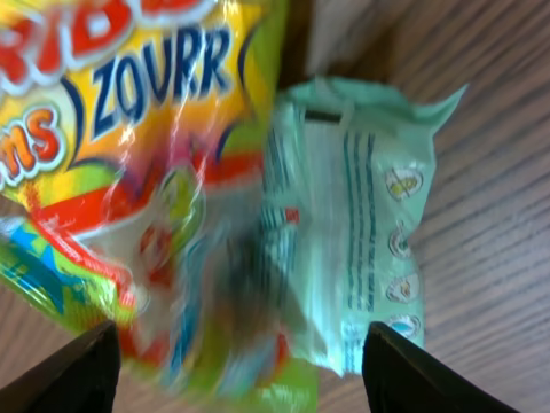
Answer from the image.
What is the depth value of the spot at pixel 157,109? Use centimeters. The camera is 9.0 cm from the spot at pixel 157,109.
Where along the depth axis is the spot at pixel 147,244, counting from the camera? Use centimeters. Close to 9.7 cm.
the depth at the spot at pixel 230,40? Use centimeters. 9.1 cm.
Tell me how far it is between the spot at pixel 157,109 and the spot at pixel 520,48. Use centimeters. I get 11.1 cm.
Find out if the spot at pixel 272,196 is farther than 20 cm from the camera No.
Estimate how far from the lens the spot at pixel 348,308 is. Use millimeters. About 128 mm from the camera.
